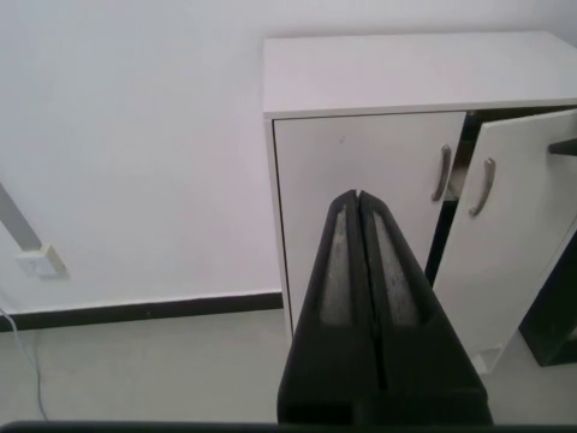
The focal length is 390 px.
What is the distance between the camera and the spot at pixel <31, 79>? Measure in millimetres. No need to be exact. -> 717mm
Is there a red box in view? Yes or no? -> no
